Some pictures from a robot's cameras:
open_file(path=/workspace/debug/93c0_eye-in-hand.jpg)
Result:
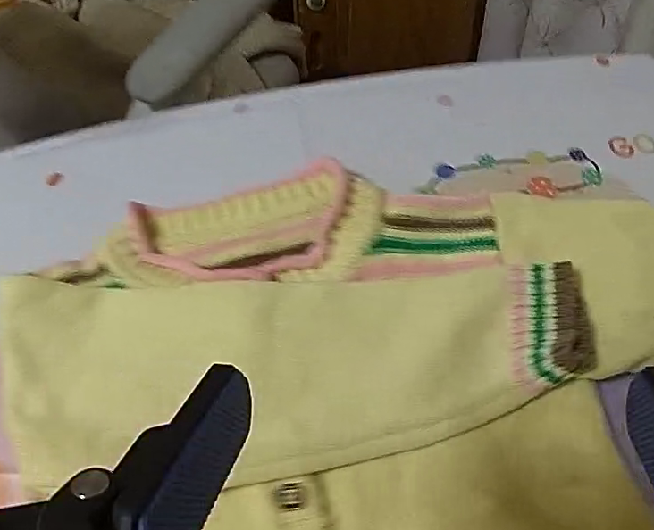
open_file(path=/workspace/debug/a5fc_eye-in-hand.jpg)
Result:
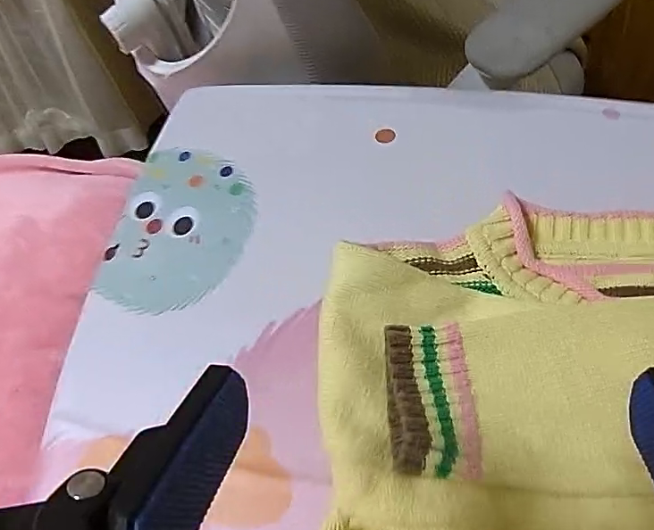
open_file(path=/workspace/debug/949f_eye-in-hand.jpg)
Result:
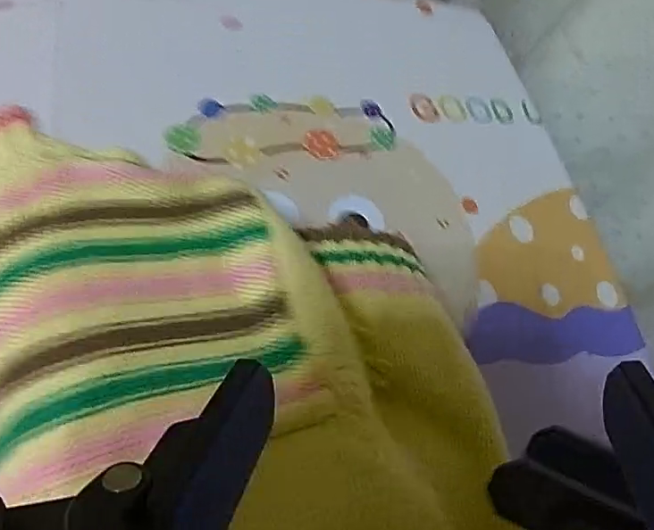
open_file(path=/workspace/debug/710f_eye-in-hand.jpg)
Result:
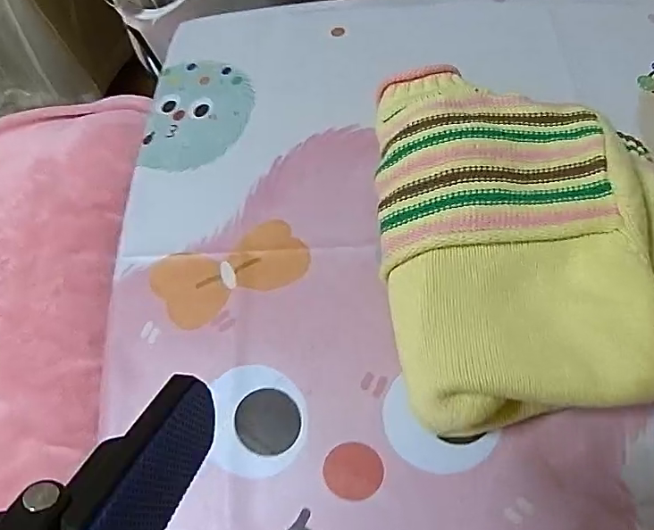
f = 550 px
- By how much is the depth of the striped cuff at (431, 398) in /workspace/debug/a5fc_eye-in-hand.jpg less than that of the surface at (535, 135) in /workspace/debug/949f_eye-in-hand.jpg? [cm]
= 14.3
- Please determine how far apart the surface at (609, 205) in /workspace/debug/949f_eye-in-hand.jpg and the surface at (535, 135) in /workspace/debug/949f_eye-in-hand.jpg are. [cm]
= 11.5
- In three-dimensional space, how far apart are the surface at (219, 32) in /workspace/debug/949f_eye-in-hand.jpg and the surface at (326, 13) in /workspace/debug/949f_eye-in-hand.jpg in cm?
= 8.0
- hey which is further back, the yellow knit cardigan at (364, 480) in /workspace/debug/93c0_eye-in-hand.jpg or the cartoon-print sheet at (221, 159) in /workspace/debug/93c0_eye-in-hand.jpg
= cartoon-print sheet
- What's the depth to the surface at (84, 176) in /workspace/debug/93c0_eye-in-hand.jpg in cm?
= 37.0
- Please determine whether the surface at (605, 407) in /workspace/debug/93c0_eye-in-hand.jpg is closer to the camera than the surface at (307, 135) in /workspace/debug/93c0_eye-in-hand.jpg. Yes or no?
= yes
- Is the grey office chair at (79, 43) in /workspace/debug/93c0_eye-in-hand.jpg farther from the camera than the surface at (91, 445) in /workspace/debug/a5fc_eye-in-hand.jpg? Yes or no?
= yes
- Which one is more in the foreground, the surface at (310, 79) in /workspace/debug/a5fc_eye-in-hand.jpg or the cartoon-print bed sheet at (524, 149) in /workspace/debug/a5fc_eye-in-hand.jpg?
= cartoon-print bed sheet at (524, 149) in /workspace/debug/a5fc_eye-in-hand.jpg
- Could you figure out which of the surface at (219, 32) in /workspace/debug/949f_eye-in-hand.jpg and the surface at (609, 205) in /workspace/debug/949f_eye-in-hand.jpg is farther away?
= surface at (609, 205) in /workspace/debug/949f_eye-in-hand.jpg
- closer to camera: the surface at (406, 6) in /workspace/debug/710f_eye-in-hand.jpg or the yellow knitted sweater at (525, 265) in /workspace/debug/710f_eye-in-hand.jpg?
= yellow knitted sweater at (525, 265) in /workspace/debug/710f_eye-in-hand.jpg
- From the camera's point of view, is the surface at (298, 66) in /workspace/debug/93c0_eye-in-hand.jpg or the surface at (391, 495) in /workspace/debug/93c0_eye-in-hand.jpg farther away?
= surface at (298, 66) in /workspace/debug/93c0_eye-in-hand.jpg
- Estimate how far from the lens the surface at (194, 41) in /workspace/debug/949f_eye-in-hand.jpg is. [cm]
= 30.2
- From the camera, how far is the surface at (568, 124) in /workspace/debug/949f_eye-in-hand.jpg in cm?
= 39.8
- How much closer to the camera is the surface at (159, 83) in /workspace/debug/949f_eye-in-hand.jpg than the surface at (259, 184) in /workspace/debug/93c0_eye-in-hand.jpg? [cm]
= 7.0
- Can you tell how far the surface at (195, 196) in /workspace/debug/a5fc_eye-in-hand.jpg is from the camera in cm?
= 33.7
